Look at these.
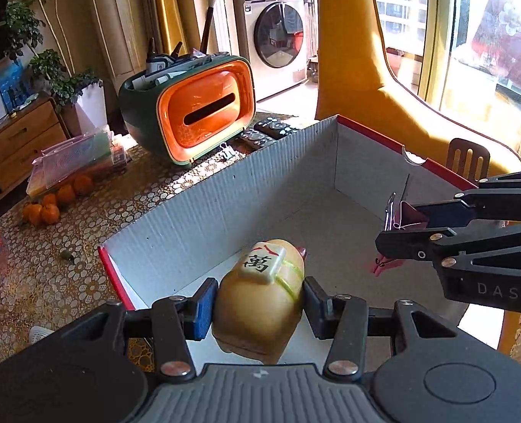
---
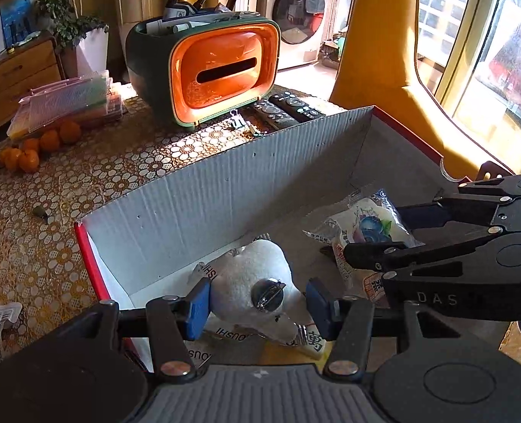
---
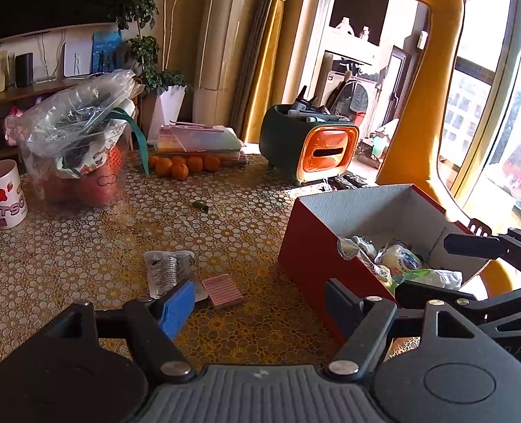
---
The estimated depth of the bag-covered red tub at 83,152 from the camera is 39 cm.
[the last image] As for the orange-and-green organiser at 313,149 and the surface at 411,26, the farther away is the surface at 411,26.
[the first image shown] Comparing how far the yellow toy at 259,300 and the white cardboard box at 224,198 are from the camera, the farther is the white cardboard box.
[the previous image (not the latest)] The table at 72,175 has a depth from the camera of 32 cm.
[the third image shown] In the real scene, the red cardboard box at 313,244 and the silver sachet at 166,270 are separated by 18 cm, point to point.
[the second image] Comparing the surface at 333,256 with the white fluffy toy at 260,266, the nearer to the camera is the white fluffy toy at 260,266.
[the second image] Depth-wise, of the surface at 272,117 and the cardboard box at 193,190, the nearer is the cardboard box at 193,190.
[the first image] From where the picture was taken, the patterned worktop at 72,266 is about 32 cm away.
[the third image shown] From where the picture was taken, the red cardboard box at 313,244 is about 34 cm away.
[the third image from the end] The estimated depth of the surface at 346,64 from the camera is 57 cm.
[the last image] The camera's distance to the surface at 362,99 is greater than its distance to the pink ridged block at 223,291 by 166 cm.
